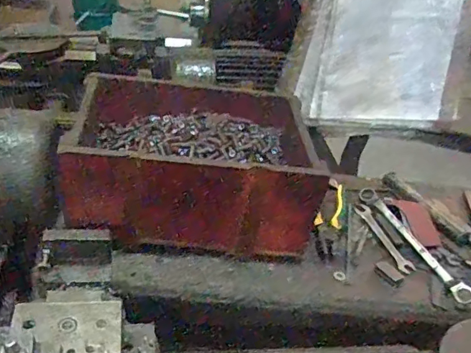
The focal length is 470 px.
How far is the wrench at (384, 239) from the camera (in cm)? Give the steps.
Edge pixels: (356, 204), (410, 273)
Real span across the line of sight ≈ 14.1 cm
Span in pixels = √((410 - 356)² + (273 - 204)²) = 88 px
Distance = focal length × real span / span in pixels = 470 × 14.1 / 88 = 75.3 cm
